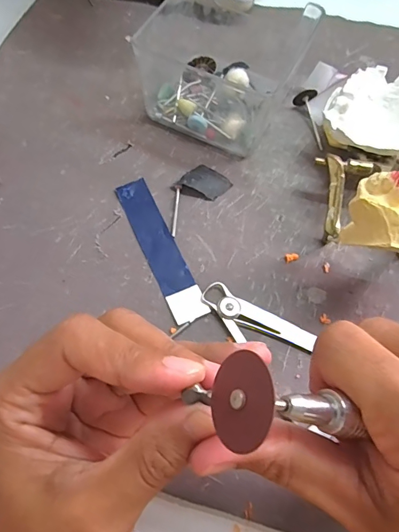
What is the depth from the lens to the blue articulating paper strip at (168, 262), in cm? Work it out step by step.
Edge pixels: (125, 184), (194, 320)
Actual span parallel to the image plane ≈ 9.5 cm
Span in pixels = √((194 − 125)² + (320 − 184)²) = 153 px
Focal length ≈ 410 px
Depth = focal length × actual span ÷ span in pixels = 410 × 9.5 ÷ 153 = 25.5 cm
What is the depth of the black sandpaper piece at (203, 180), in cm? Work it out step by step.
Edge pixels: (173, 187), (232, 184)
Actual span parallel to the image plane ≈ 4.0 cm
Span in pixels = √((232 − 173)² + (187 − 184)²) = 59 px
Depth = focal length × actual span ÷ span in pixels = 410 × 4.0 ÷ 59 = 27.8 cm
